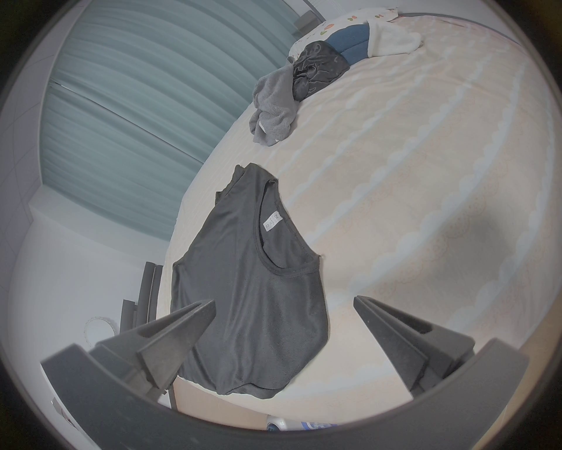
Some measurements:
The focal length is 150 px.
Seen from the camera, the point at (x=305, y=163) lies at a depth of 24 centimetres.
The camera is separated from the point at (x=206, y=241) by 40 centimetres.
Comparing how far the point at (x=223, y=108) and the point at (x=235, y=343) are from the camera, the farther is the point at (x=223, y=108).
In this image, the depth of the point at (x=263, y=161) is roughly 34 centimetres.
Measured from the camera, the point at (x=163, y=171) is 140 centimetres away.
